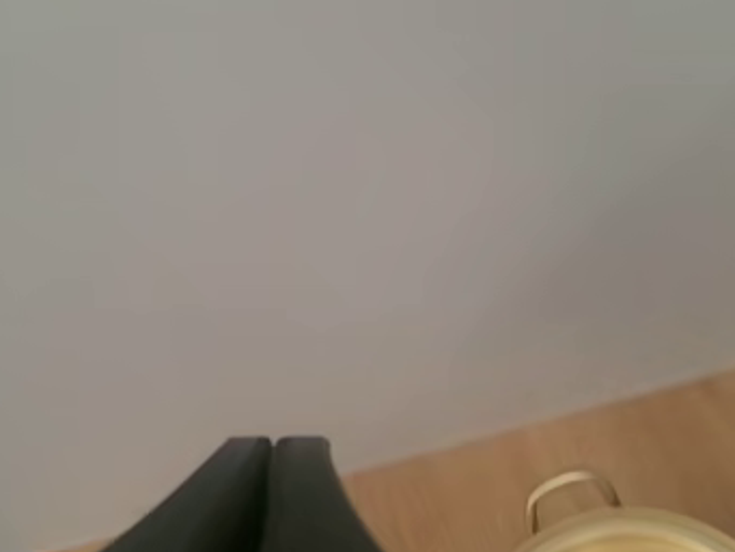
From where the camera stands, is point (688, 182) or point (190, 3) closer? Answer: point (190, 3)
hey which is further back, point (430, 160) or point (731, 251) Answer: point (731, 251)
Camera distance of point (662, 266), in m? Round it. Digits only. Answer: 0.52
